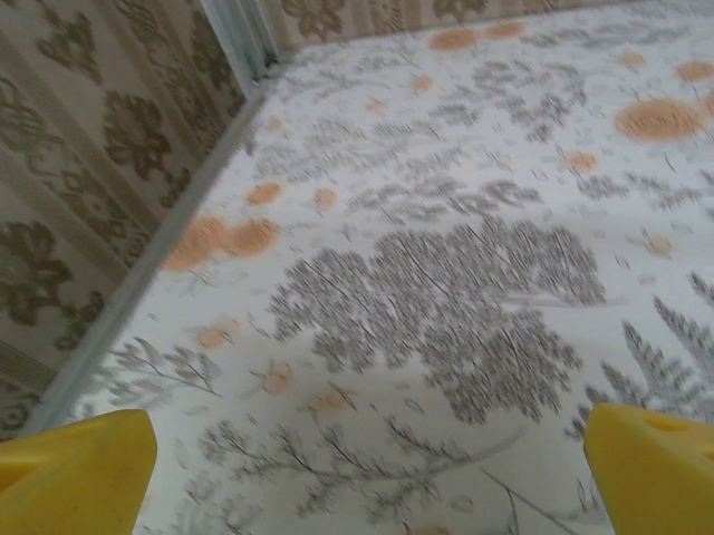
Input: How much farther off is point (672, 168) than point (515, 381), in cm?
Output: 4.8
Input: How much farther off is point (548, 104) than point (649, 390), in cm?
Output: 11.9
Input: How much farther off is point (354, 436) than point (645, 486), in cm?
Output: 9.7
